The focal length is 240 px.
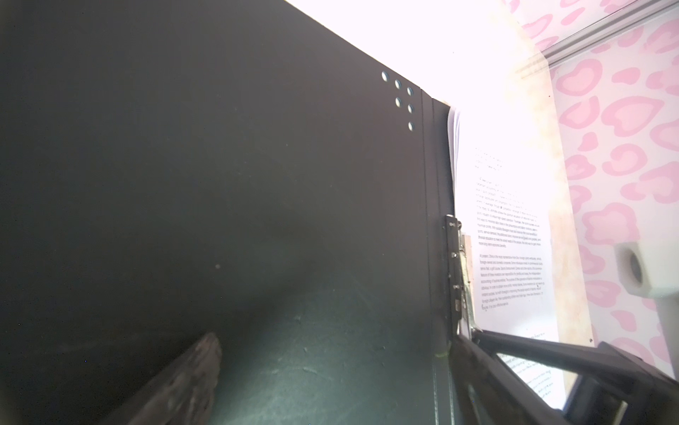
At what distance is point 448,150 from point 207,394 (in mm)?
239

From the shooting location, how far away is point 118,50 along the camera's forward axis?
0.09 metres

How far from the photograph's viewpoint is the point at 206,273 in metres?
0.10

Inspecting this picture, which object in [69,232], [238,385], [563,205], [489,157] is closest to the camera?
[69,232]

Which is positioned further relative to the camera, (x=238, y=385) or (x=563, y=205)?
(x=563, y=205)

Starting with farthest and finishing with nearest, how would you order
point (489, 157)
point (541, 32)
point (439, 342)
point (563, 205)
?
1. point (541, 32)
2. point (563, 205)
3. point (489, 157)
4. point (439, 342)

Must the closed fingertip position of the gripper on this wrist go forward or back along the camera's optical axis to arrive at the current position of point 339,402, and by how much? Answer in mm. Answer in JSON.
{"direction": "forward", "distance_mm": 32}

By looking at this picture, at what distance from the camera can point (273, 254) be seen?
4.54 inches

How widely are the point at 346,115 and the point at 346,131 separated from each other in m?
0.01

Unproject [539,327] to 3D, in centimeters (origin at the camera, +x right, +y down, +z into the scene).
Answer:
(26.7, 13.9, 30.5)

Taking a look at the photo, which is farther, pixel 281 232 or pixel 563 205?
pixel 563 205

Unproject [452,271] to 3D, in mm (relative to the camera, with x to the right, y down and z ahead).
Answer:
(101, 47, 200)

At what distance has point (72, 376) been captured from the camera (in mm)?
73

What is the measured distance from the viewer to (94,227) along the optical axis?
0.08 metres

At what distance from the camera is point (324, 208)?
0.445 ft

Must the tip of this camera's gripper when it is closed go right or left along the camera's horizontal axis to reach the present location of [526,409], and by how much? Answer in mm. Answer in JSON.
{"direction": "right", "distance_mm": 49}

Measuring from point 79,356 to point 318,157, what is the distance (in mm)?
120

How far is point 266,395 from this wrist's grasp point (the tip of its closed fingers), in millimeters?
40

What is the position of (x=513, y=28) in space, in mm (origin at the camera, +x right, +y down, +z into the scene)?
(294, -277, 384)

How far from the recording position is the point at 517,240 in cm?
29.4

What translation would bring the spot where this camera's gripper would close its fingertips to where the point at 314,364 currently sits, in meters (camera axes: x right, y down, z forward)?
(-0.008, 0.022, 0.027)

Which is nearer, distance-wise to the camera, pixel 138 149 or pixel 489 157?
pixel 138 149

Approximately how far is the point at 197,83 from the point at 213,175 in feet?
0.13

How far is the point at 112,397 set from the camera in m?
0.08

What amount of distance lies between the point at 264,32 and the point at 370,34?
0.09 meters

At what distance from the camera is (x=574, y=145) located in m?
0.54

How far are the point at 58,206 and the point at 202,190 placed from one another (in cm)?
4.2
